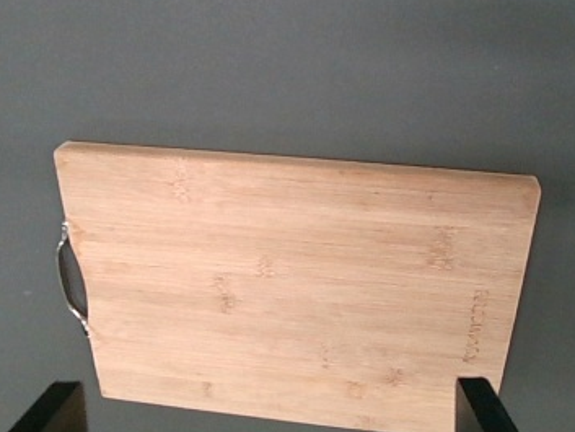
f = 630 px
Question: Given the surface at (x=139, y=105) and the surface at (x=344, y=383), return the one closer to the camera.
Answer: The surface at (x=139, y=105)

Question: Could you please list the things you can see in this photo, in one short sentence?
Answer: I can see a cutting board with a handle on a grey surface, and two dark gripper fingers at the bottom edge.

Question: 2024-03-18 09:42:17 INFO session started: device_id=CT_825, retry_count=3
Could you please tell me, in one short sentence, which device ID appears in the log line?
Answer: The device ID in the log line is CT_825.

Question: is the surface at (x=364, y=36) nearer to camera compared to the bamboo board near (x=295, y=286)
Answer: Yes

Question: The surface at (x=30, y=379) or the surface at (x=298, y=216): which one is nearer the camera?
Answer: The surface at (x=298, y=216)

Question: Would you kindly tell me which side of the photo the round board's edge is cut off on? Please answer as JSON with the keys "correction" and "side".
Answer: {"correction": "The board is rectangular, not round.", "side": "bottom"}

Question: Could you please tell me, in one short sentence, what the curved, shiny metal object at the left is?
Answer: It is a metal handle.

